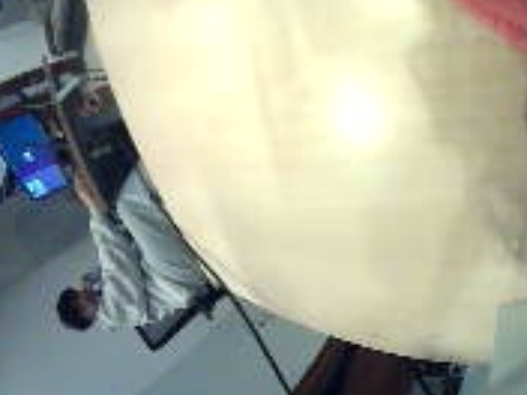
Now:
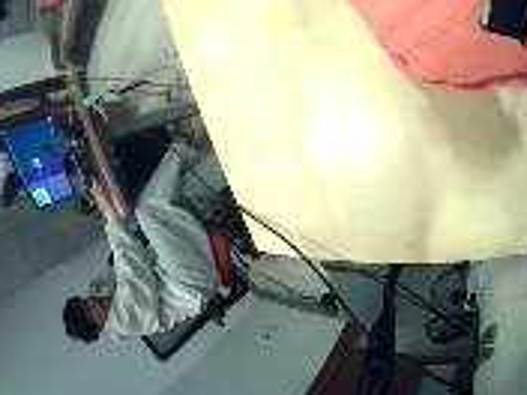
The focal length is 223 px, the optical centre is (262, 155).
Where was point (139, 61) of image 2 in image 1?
hidden
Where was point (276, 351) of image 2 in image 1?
[268, 342]
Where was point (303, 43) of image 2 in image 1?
[193, 22]
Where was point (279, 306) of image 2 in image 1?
hidden
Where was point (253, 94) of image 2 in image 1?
[156, 105]
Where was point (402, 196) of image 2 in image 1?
[364, 289]
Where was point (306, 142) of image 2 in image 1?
[222, 183]
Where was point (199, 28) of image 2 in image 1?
[105, 16]
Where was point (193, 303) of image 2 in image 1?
[179, 298]
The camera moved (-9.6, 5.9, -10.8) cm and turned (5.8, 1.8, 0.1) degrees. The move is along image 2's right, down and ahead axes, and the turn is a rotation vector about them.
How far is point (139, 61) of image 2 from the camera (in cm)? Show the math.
Same point in image 1: hidden, so can't triangulate
Depth by eye ≈ 191.7 cm
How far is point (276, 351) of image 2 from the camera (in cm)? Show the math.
Same point in image 1: (268, 342)
Lens distortion: too large to triangulate
Depth by eye ≈ 128.3 cm
